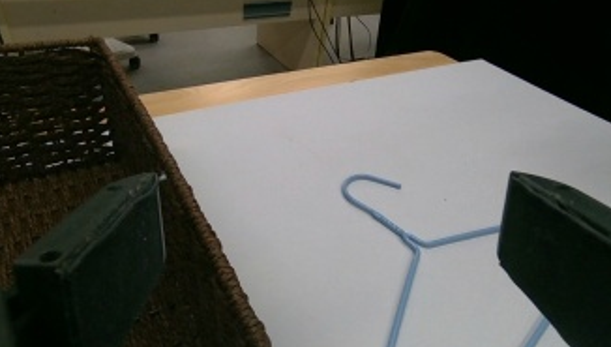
[INFO] the point at column 420, row 263 depth (from camera) (millimeters): 333
[INFO] the point at column 141, row 340 distance to camera (millimeters): 248
[INFO] larger camera distance the point at column 383, row 34 or the point at column 68, row 317: point at column 383, row 34
[INFO] distance from camera to the point at column 358, row 274 (millimeters): 315
[INFO] depth at the point at column 255, row 94 (millimeters): 555
